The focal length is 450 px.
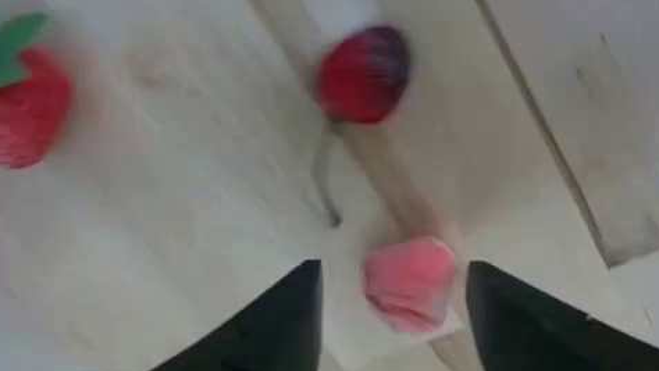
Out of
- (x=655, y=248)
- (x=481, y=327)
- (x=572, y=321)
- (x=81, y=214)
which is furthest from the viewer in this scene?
(x=81, y=214)

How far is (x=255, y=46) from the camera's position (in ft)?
0.373

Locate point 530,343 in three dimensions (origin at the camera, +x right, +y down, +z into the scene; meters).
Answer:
(0.034, 0.027, 0.073)

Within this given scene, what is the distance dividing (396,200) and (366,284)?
25 mm

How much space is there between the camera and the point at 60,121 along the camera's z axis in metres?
0.126

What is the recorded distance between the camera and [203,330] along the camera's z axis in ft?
0.508

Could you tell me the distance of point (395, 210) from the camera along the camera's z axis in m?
0.124

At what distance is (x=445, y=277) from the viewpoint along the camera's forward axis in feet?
0.388

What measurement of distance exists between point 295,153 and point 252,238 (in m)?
0.031

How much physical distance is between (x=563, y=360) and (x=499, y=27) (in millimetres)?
72

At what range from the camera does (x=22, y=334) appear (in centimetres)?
17.1

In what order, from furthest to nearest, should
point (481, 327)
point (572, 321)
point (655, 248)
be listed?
point (655, 248) → point (481, 327) → point (572, 321)

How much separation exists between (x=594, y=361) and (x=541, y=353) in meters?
0.012

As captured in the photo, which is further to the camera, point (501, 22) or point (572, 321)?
point (501, 22)

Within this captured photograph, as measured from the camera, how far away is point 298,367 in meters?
0.078

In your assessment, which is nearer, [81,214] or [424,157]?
[424,157]

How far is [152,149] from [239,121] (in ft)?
0.092

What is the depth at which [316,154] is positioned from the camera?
122 millimetres

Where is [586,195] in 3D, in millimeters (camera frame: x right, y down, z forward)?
(66, 2, 111)

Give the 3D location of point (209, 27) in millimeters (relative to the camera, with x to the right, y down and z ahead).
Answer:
(-29, -38, 114)

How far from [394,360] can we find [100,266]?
3.95 inches

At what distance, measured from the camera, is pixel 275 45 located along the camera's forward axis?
11.3 cm

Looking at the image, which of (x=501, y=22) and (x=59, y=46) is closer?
(x=501, y=22)
